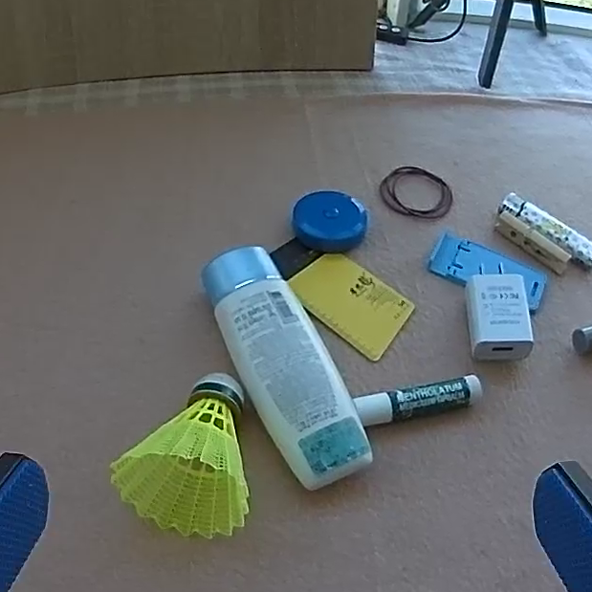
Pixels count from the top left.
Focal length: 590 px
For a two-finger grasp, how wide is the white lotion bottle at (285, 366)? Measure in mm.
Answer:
The white lotion bottle at (285, 366): about 47 millimeters.
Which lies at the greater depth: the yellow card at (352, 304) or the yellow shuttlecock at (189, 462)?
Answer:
The yellow card is further away.
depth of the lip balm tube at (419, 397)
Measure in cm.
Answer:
Around 29.7 centimeters.
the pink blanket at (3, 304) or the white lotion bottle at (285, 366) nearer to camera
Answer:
Should be the white lotion bottle.
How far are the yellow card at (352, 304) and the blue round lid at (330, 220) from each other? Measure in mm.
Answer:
~62 millimeters
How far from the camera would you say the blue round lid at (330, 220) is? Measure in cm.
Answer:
About 38.2 centimeters.
